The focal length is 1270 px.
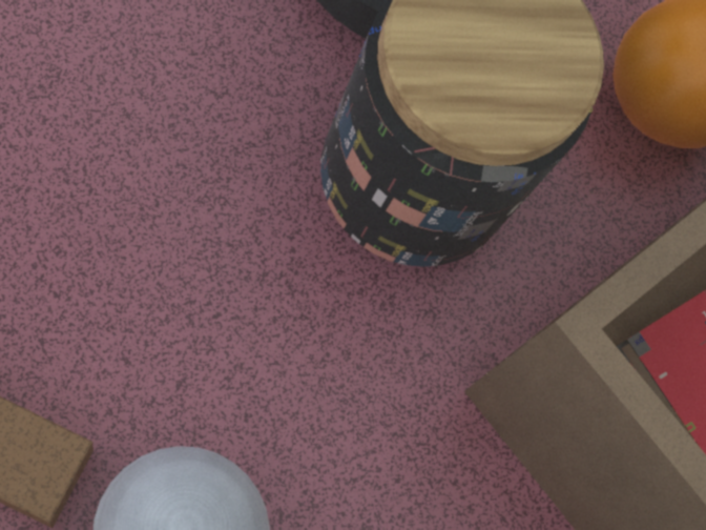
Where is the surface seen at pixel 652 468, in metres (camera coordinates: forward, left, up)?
(0.443, -0.104, -0.070)

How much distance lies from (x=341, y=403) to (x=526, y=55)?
17.1 cm

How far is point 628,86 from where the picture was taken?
0.567 m

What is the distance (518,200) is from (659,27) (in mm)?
121

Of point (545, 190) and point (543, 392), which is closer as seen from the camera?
point (543, 392)

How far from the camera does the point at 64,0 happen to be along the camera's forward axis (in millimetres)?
569

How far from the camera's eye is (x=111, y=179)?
54.9cm

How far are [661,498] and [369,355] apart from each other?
0.477 feet

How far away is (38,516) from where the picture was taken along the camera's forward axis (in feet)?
1.570

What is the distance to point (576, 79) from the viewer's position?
1.487 ft

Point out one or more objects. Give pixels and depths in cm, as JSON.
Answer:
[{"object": "jar", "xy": [456, 121], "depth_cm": 44.0}]

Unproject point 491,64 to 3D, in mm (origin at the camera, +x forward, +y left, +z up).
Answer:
(449, -49, 71)

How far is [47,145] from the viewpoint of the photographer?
0.548 m

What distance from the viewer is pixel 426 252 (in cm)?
53.7

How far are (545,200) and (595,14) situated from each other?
4.01 inches

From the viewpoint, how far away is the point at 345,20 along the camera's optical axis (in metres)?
0.582
